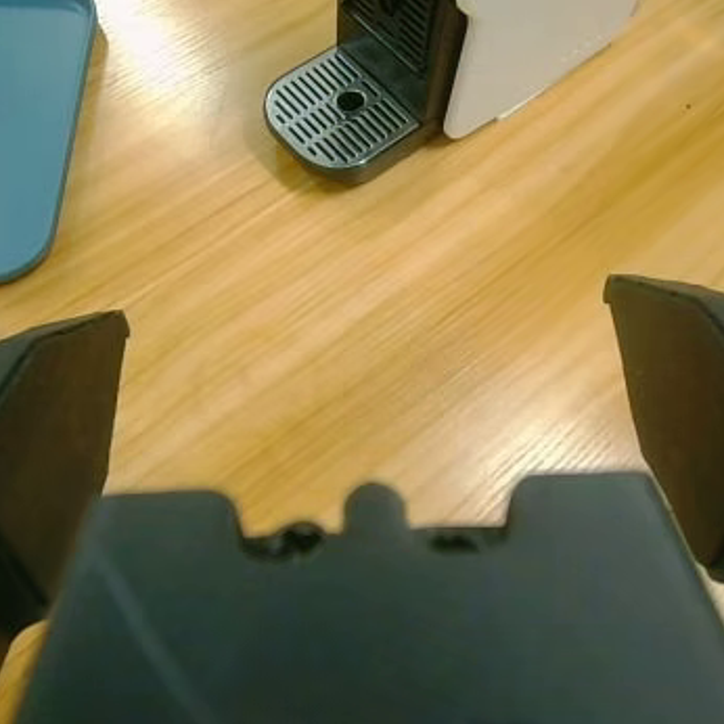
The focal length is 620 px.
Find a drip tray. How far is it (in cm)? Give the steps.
Position in the image: (331, 109)
Endpoints: (291, 72), (385, 167)
Size in pixels = sqrt((385 - 291)**2 + (167 - 72)**2) = 134 px
Real size ~ 8.8 cm
Depth = focal length * real size / size in pixels = 620 * 8.8 / 134 = 40.7 cm
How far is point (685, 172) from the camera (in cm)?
42.1
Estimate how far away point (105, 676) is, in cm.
4.5
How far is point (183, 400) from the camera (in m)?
0.340
